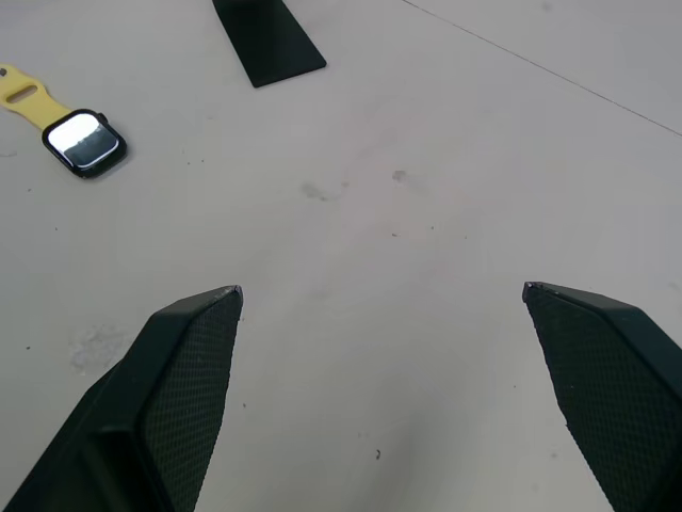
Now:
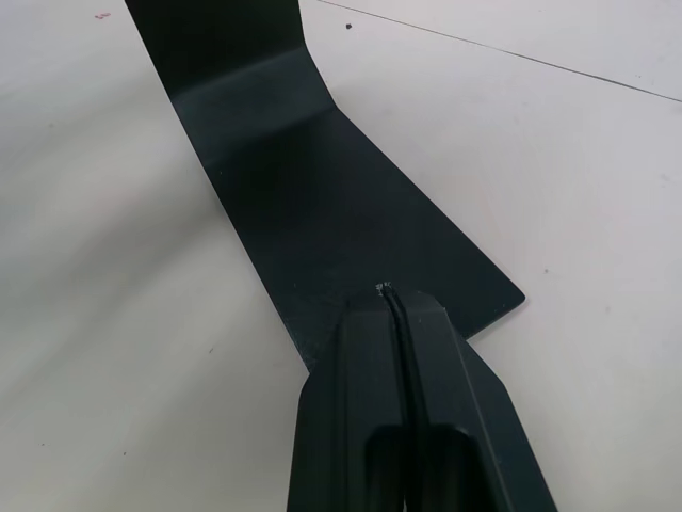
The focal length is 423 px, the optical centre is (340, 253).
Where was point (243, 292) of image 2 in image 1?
[226, 50]
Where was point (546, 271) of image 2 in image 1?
[336, 54]
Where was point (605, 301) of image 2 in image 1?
[352, 63]
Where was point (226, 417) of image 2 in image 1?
[216, 78]
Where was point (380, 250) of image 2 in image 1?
[279, 42]
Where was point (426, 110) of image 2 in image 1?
[315, 0]
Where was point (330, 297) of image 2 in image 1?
[257, 53]
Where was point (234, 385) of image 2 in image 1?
[220, 71]
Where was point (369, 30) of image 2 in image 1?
out of view
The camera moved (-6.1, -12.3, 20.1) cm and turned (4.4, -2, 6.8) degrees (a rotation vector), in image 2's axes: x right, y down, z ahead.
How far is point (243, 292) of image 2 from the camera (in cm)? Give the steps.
Same point in image 1: (226, 50)
Lens distortion: small
Without the rotation = (226, 50) rotated by (-4.4, 2, -6.8) degrees = (225, 103)
Disparity in y = 103 - 292 = -189 px
Pixels from centre = 103 - 253 = -150 px
Depth = (focal length * move down - pixels from centre * move ahead) / disparity = (423 * (-12.3) - (-150) * 20.1) / (-189) = (-5202.9 - (-3015)) / (-189) = -2187.9 / (-189) = 11.6 cm
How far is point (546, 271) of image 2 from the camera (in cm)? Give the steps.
Same point in image 1: (336, 54)
Lens distortion: small
Without the rotation = (336, 54) rotated by (-4.4, 2, -6.8) degrees = (330, 93)
Disparity in x = 330 - 546 = -216 px
Pixels from centre = 330 - 340 = -10 px
Depth = (focal length * move right - pixels from centre * move ahead) / disparity = (423 * (-6.1) - (-10) * 20.1) / (-216) = (-2580.3 - (-201)) / (-216) = -2379.3 / (-216) = 11.0 cm
